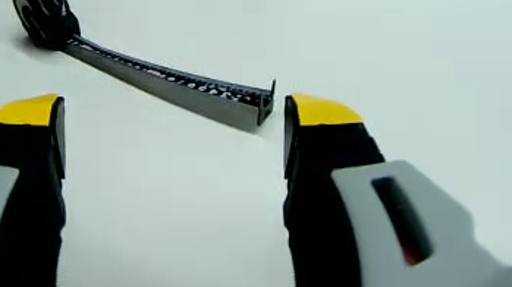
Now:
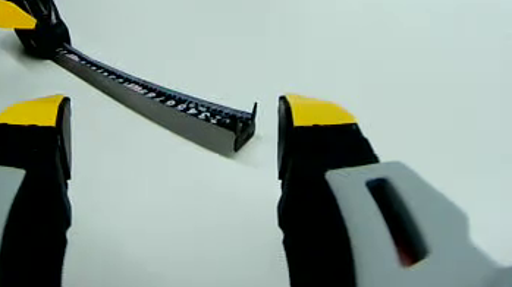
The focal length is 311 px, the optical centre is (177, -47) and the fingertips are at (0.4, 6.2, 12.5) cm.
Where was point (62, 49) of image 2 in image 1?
[72, 40]
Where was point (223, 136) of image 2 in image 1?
[246, 112]
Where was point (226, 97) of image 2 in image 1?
[242, 78]
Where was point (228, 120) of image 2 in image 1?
[249, 97]
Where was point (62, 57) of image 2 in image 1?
[73, 48]
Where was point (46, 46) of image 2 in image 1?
[56, 37]
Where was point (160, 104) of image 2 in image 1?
[180, 87]
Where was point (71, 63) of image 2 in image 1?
[83, 53]
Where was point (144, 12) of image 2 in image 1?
[150, 4]
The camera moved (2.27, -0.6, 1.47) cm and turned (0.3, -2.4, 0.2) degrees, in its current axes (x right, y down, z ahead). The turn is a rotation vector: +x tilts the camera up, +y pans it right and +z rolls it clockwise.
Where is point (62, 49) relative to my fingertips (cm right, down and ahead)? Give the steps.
Same point in image 1: (72, 40)
Lens distortion: too large to triangulate
Depth ≈ 31.0 cm
Right of the camera ≈ -12.4 cm
Down from the camera ≈ 10.4 cm
From the fingertips = (right, down, depth) - fingertips = (-12.4, 10.4, 31.0) - (0.4, 6.2, 12.5) = (-12.8, 4.2, 18.5) cm
Would the fingertips close on that exact spot? no
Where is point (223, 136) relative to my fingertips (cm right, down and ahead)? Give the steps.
Same point in image 1: (246, 112)
Lens distortion: large, but it has little effect on this depth
Corrected for the turn = (246, 112) rotated by (-0.3, 2.4, -0.2) degrees = (261, 115)
Parallax in x = 261 - 223 = 38 px
Pixels from centre = 261 - 177 = 84 px
Depth = (focal length * move right - pixels from centre * move ahead) / parallax = (311 * 2.27 - 84 * 1.47) / 38 = (705.97 - 123.48) / 38 = 582.49 / 38 = 15.3 cm
Right of the camera ≈ 2.6 cm
Down from the camera ≈ 10.4 cm
From the fingertips = (right, down, depth) - fingertips = (2.6, 10.4, 15.3) - (0.4, 6.2, 12.5) = (2.2, 4.2, 2.8) cm
Would the fingertips close on that exact spot? no
